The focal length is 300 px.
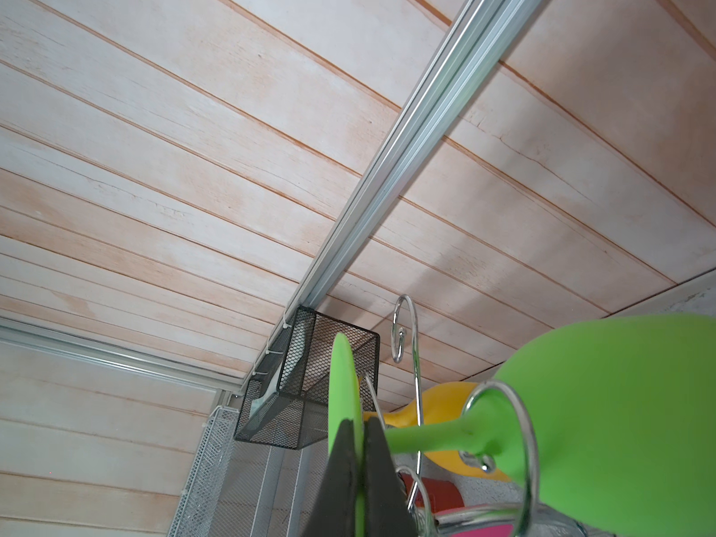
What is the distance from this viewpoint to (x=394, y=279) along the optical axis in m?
0.433

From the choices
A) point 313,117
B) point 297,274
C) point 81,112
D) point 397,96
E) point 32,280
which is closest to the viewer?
point 397,96

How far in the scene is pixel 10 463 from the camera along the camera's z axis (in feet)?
1.781

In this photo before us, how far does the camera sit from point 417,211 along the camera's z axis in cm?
34.2

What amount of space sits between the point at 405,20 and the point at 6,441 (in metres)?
0.889

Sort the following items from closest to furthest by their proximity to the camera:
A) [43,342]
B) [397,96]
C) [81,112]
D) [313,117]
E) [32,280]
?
[397,96]
[313,117]
[81,112]
[32,280]
[43,342]

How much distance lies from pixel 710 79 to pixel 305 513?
32.44 inches

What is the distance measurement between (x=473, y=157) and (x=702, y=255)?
290 millimetres

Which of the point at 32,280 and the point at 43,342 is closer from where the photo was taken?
the point at 32,280

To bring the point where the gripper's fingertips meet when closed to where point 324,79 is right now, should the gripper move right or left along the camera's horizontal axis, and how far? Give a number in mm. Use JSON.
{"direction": "left", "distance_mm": 27}

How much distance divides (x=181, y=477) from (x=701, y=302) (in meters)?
0.885

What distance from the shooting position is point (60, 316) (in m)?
0.597

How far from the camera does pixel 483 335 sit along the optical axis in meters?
0.507

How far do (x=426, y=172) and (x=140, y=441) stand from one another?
75.2 centimetres

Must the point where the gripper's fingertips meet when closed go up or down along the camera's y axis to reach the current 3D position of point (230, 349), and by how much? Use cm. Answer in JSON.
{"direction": "down", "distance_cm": 11.5}

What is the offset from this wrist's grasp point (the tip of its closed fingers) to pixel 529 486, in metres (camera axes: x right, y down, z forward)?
(0.061, 0.022, 0.011)

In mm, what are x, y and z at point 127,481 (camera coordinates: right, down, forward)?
(-452, 393, 596)

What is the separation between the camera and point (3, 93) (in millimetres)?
291

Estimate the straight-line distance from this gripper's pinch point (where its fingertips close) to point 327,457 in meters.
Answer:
0.704

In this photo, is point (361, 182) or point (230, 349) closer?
point (361, 182)

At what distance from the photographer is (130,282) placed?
0.502 m

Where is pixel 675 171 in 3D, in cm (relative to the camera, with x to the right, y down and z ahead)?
(29.0, -8.3, 27.2)

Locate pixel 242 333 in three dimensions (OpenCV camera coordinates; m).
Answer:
(-0.228, 0.120, 0.598)

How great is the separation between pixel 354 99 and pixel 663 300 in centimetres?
42.3

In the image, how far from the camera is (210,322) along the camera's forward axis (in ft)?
1.894

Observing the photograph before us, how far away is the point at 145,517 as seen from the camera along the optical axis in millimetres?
583
